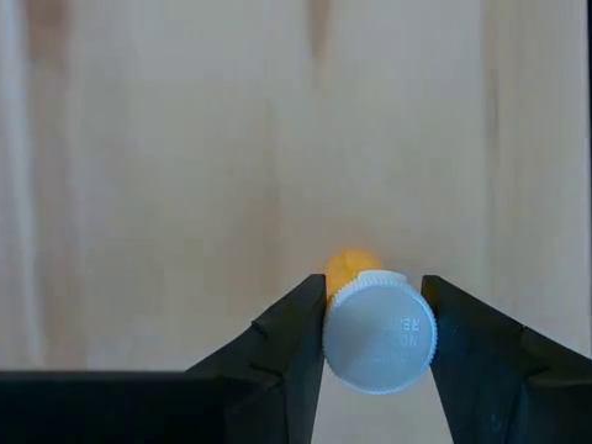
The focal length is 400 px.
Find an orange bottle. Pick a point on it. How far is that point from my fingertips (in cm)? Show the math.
Where the fingertips would meet: pixel (381, 295), depth ≈ 11.0 cm
Orange bottle: pixel (373, 332), depth ≈ 8.6 cm
Ahead = object depth − fingertip depth = 8.6 − 11.0 = -2.4 cm
Right of the fingertips ≈ -0.4 cm
Down from the fingertips ≈ 0.4 cm
Straight-line distance = √(ahead² + right² + down²) = √((-2.4)² + (-0.4)² + 0.4²) = 2.5 cm
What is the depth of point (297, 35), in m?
0.159
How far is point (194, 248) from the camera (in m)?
0.157
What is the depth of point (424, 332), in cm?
8.7
